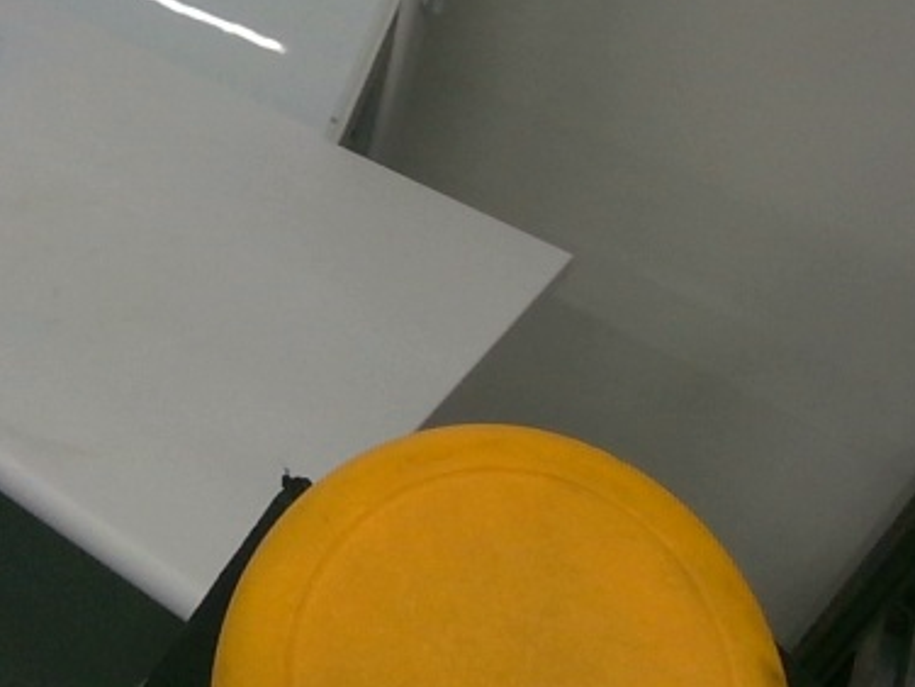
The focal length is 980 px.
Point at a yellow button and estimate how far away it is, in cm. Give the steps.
Position in the image: (495, 654)
Edges: (220, 646), (772, 646)
Span in the image = 772 - 220 = 552 px
Actual span ~ 3.9 cm
Distance = focal length * actual span / span in the image = 980 * 3.9 / 552 = 6.9 cm
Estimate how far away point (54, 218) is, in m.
0.722
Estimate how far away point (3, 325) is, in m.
0.611
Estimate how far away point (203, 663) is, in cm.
7.1
